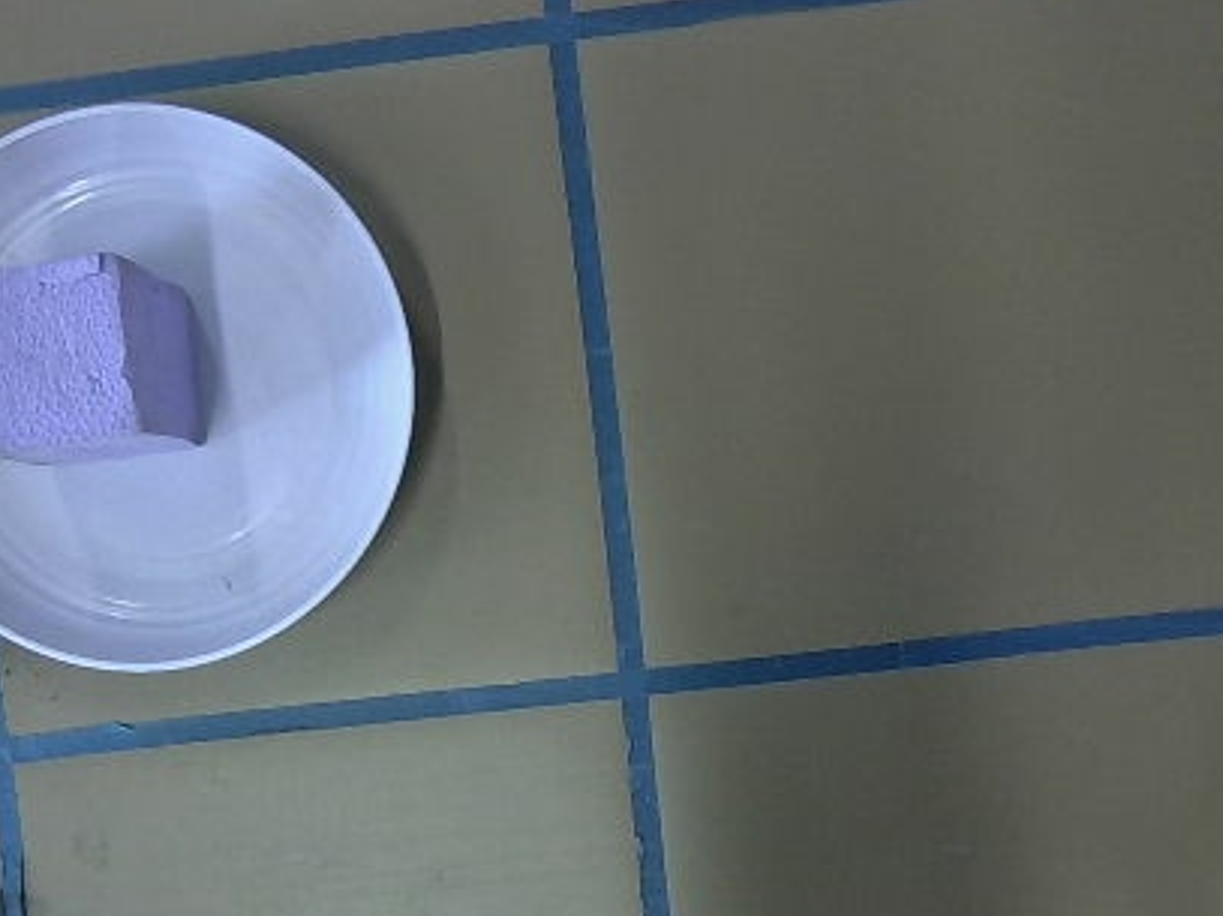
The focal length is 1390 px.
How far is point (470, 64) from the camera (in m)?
0.504
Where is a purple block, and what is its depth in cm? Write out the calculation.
Pixel: (76, 343)
Endpoints: (71, 258), (87, 459)
Apparent span = √((87 - 71)² + (459 - 258)²) = 202 px
Physical span ≈ 6.5 cm
Distance = focal length × physical span / apparent span = 1390 × 6.5 / 202 = 44.7 cm
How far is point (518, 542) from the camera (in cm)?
51.1
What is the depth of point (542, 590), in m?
0.511
